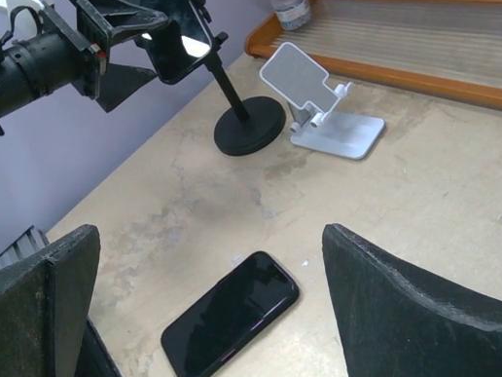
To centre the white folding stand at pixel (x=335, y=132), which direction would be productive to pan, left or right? right
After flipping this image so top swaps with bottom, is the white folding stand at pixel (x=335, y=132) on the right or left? right
